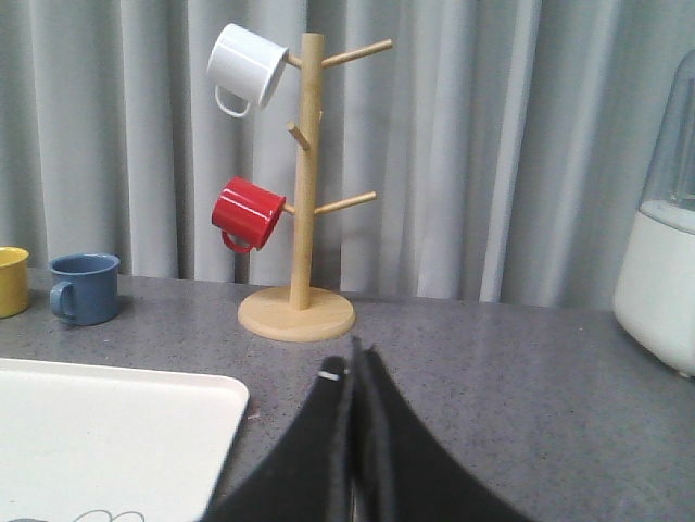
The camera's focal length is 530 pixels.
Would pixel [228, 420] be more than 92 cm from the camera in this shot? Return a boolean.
false
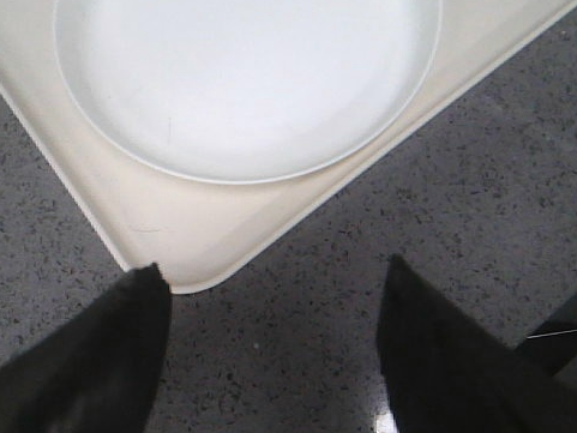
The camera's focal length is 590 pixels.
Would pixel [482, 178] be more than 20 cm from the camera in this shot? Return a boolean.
true
